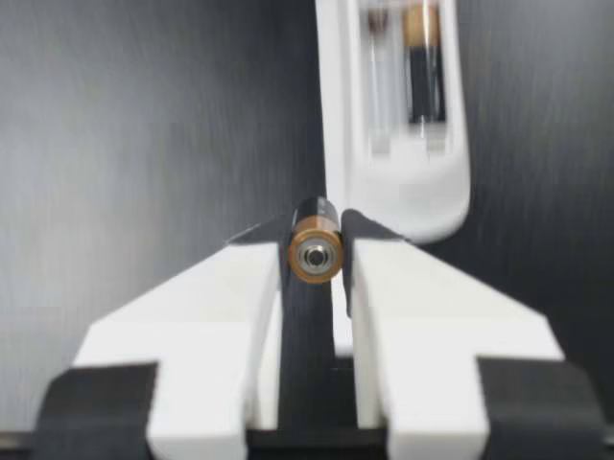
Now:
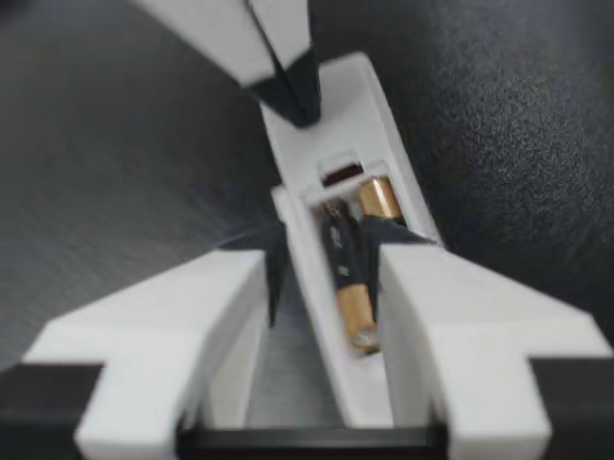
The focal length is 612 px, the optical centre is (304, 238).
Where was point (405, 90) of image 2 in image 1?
out of view
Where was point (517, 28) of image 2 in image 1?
out of view
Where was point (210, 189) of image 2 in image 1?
out of view
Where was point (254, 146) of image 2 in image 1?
out of view
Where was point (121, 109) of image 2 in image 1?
out of view
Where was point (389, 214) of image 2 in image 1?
[428, 45]
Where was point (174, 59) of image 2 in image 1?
out of view
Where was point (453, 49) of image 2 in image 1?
out of view
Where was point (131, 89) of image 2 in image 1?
out of view
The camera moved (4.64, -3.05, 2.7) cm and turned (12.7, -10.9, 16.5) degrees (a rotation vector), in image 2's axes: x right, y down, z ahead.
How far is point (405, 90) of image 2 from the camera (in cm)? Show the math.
In image 1: out of view, so can't triangulate
Estimated depth: about 24.0 cm
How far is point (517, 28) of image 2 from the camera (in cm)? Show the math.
In image 1: out of view, so can't triangulate
Estimated depth: about 23.3 cm
